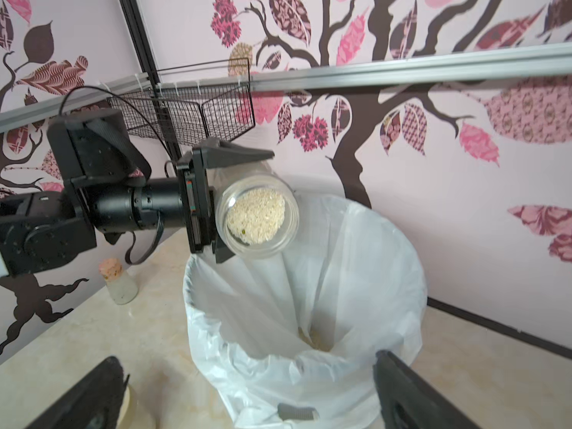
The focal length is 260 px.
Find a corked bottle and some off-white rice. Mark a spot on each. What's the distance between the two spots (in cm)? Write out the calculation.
Corked bottle: pixel (120, 284), depth ≈ 65.5 cm
Off-white rice: pixel (256, 212), depth ≈ 25.9 cm
Difference in the image plane ≈ 36.6 cm
Depth difference = 65.5 − 25.9 = 39.6 cm
Total distance = √(difference in the image plane² + depth difference²) = √(36.6² + 39.6²) = 53.9 cm
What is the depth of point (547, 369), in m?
0.42
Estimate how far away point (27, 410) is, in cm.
49.9
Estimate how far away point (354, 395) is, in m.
0.23
